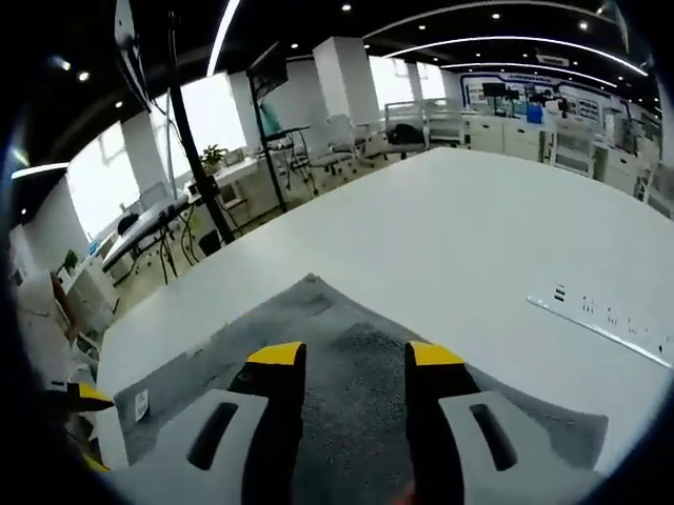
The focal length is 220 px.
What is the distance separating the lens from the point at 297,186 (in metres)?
2.959

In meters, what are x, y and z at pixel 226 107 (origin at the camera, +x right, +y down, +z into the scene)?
(-2.432, -2.776, 3.359)

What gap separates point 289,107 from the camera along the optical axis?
385.7 centimetres

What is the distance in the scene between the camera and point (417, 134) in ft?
6.672

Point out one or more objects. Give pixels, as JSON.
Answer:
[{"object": "power strip", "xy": [600, 317]}]

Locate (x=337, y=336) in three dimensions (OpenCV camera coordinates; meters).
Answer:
(-0.010, 0.082, 0.193)

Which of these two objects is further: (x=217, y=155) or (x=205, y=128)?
(x=205, y=128)

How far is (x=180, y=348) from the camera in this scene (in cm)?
19.9

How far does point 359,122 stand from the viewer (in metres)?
3.800

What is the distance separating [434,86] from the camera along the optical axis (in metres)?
4.986

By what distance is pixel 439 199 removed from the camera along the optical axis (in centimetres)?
38.4

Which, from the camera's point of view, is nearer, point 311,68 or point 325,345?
point 325,345

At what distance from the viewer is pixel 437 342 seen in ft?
0.542

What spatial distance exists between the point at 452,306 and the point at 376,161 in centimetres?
397.1

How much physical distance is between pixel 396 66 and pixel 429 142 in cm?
405.9

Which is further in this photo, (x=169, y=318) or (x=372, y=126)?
(x=372, y=126)

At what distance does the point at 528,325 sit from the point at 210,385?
30.7 cm

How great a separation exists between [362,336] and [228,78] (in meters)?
5.183
